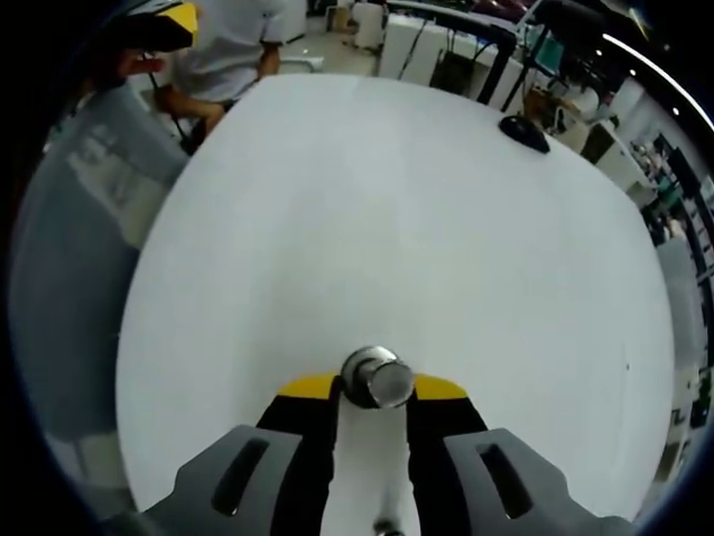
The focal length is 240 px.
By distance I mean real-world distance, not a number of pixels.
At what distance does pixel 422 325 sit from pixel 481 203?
14.0 centimetres

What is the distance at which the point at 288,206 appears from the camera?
0.602 ft

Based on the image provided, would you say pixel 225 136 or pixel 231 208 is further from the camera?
pixel 225 136

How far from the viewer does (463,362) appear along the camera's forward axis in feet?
0.465

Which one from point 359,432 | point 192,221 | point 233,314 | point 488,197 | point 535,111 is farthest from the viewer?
point 535,111

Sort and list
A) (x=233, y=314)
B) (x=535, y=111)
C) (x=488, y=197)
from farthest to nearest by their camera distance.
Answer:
(x=535, y=111), (x=488, y=197), (x=233, y=314)

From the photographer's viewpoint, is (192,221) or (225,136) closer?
(192,221)

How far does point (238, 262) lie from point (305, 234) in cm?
5.5

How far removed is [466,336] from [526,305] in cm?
7.0

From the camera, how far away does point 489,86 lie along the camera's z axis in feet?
1.442

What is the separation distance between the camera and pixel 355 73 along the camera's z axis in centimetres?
195.4

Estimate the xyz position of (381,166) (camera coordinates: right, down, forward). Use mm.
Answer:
(23, -97, 212)

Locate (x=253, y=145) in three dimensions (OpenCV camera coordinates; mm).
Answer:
(-113, -134, 217)

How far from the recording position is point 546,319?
160 millimetres

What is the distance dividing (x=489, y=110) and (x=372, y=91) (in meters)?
0.227

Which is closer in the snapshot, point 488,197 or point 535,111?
point 488,197

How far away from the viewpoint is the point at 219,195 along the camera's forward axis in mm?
185

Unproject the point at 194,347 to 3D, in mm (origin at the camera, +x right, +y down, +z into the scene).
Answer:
(-114, 54, 131)

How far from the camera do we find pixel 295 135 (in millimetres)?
226

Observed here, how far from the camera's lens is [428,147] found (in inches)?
9.22

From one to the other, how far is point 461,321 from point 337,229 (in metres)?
0.113

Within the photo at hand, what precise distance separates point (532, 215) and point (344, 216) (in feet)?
0.690

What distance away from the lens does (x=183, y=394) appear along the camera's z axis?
0.115 metres
